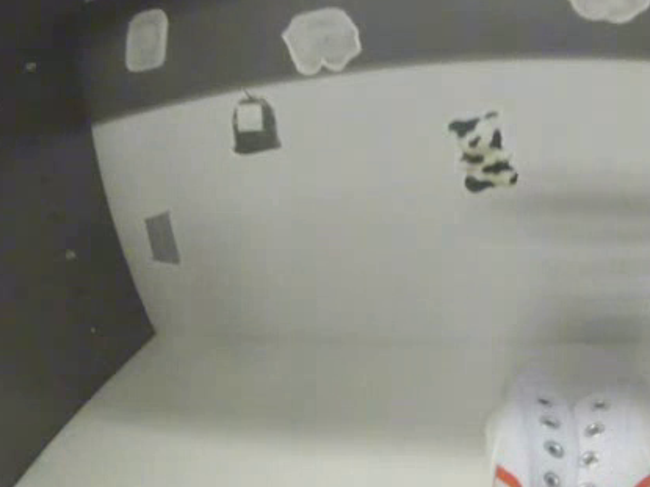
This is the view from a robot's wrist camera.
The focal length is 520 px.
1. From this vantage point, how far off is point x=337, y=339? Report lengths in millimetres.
359
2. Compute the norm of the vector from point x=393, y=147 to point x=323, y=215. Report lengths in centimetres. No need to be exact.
7
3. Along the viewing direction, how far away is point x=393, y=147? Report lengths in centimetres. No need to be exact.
29
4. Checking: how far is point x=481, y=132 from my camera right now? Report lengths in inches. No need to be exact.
10
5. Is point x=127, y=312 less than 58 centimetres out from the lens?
yes
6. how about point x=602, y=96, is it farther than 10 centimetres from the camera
yes
